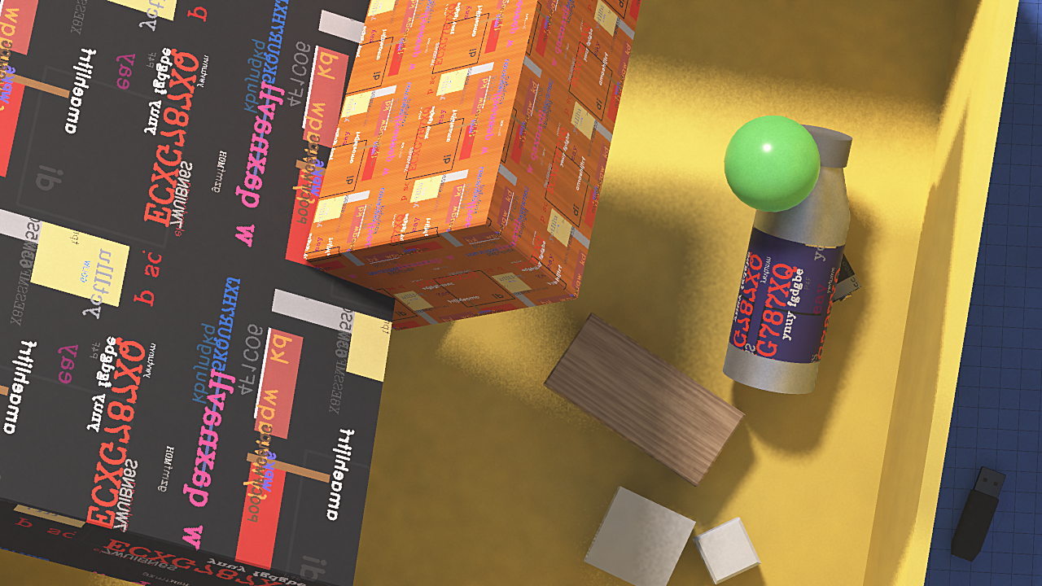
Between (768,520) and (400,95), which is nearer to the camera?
(400,95)

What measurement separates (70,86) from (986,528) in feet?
1.614

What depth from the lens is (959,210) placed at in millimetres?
1402

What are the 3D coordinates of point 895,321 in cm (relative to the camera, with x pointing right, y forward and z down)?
(17.8, 154.1, 1.4)

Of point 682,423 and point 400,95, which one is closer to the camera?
point 400,95

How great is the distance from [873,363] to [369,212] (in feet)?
1.045

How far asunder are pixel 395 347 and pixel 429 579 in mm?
111

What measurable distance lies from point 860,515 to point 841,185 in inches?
6.40

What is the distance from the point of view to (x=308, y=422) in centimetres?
131.7

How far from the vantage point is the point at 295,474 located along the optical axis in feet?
4.285

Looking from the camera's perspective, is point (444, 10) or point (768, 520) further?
point (768, 520)

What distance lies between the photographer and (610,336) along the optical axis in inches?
59.48

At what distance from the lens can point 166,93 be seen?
134.9 centimetres

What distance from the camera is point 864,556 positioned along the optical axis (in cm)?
153.4

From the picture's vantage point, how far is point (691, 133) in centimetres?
154.6

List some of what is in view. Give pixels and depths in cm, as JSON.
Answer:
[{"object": "block", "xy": [644, 400], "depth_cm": 150.9}, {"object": "bottle", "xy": [792, 281], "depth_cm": 148.5}]

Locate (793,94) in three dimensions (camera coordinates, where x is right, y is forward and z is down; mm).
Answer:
(130, 1547, -95)

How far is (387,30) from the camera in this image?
1383mm
